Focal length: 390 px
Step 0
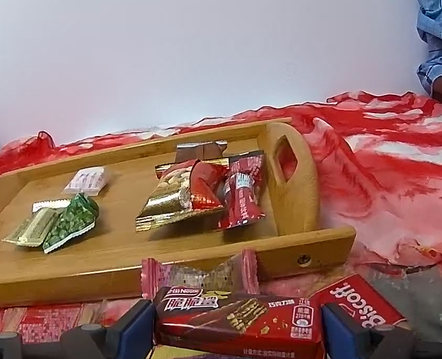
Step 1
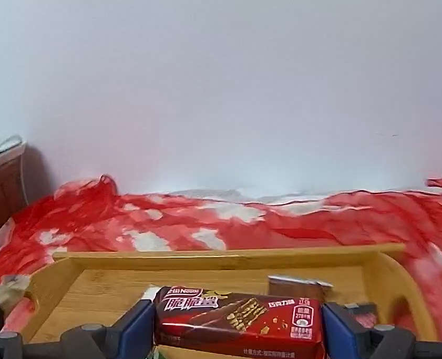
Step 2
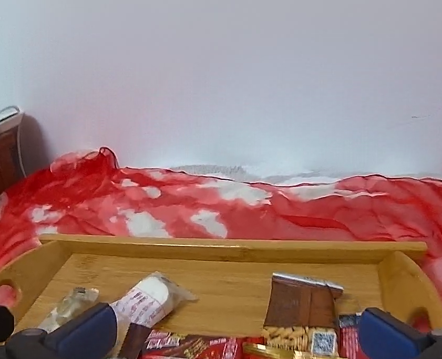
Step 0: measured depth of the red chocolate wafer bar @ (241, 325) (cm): 13
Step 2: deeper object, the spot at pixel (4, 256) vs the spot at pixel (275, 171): spot at pixel (275, 171)
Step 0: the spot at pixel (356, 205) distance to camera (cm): 28
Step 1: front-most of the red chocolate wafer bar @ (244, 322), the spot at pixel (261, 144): red chocolate wafer bar @ (244, 322)
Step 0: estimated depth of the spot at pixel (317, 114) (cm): 56
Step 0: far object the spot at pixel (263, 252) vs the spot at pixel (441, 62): spot at pixel (441, 62)
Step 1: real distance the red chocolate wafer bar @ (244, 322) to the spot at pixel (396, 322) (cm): 19
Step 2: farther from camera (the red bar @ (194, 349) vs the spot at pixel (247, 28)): spot at pixel (247, 28)
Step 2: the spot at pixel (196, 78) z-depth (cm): 59
